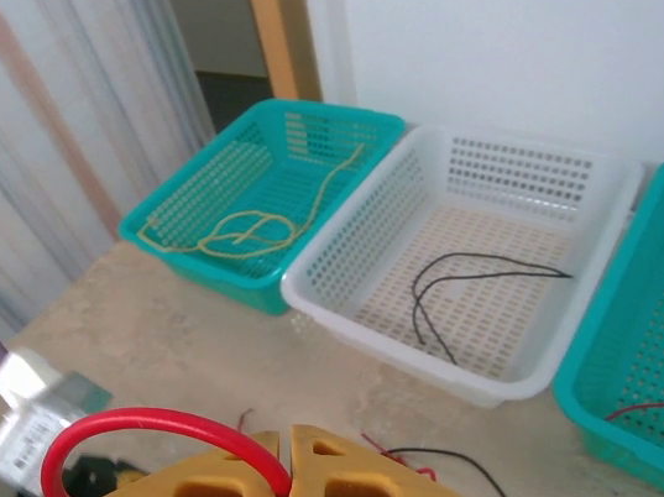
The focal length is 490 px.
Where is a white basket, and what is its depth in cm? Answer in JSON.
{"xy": [453, 189], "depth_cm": 67.1}
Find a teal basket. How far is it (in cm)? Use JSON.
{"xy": [268, 162], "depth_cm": 82.0}
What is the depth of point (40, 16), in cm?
66.7
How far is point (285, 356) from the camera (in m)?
0.57
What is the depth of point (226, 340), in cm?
60.7
